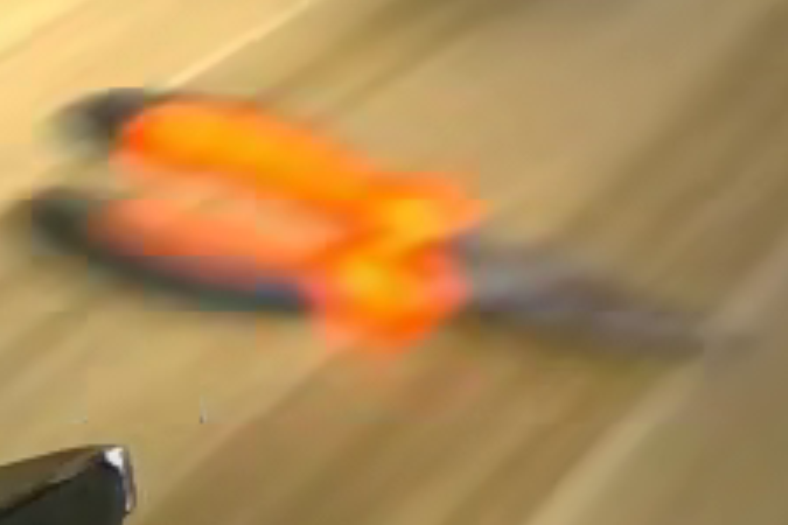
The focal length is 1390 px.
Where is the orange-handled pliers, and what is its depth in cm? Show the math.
Location: (306, 229)
Opposite edges: (348, 329), (400, 173)
Apparent span = sqrt((400 - 348)^2 + (329 - 173)^2) = 164 px
Physical span: about 3.7 cm
Distance = focal length * physical span / apparent span = 1390 * 3.7 / 164 = 31.4 cm
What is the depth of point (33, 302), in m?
0.289
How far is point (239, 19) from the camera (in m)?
0.348
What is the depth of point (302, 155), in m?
0.313
